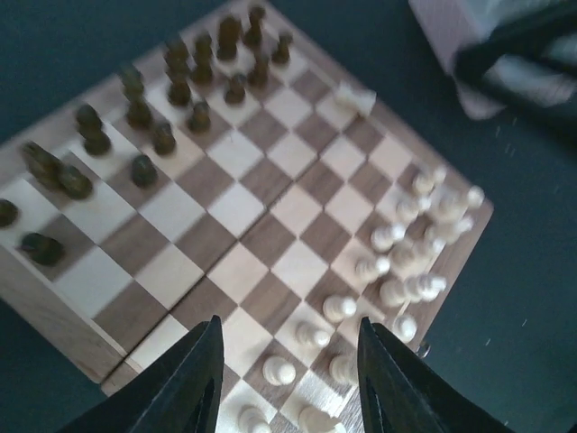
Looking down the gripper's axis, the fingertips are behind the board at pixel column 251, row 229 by 14 cm.
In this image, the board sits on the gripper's left.
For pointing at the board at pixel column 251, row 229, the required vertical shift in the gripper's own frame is down.
